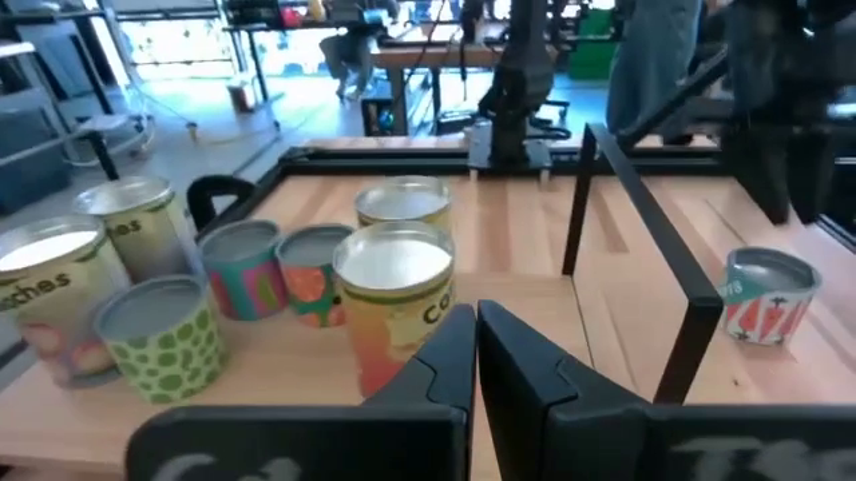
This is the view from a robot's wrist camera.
Best lateral move for the gripper to line up with the silver can at pixel (135, 202): left.
For the silver can at pixel (135, 202) to end up where the corn can at pixel (411, 198) is, the camera-frame move is 8.0in right, 0.0in up and 0.6in back.
